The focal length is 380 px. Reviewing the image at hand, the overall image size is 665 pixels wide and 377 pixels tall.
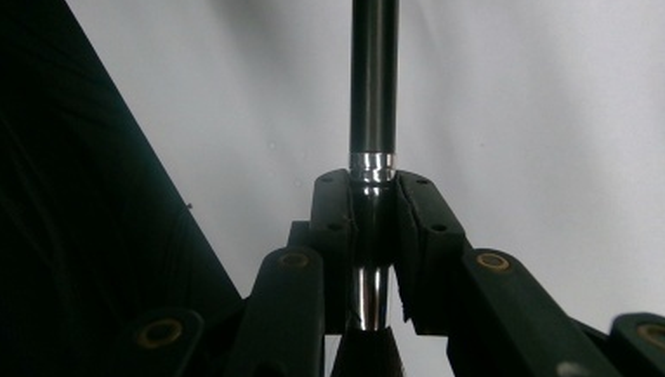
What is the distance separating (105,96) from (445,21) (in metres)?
0.234

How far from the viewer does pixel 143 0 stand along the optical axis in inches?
6.97

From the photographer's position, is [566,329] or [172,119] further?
[172,119]

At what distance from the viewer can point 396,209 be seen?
90 millimetres

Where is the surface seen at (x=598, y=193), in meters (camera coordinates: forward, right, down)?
(0.183, 0.131, 0.003)

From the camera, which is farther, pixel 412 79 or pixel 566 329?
pixel 412 79

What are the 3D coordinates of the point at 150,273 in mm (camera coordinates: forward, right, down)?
(276, -133, 62)

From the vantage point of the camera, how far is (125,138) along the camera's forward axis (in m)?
0.269

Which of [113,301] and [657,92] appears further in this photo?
[113,301]

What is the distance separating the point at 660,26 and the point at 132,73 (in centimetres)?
24.5

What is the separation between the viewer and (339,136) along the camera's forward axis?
18.5 centimetres

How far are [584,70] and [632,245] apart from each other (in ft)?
0.302

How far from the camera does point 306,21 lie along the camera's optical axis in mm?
174

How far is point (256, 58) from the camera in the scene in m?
0.180

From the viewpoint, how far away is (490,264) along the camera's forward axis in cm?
6.9

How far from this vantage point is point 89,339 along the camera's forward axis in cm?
24.9

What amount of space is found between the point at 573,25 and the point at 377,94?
0.139m

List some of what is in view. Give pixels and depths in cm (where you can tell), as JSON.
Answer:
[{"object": "shiny metal ring", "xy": [374, 164]}, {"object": "pen", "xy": [374, 84], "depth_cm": 8.3}]
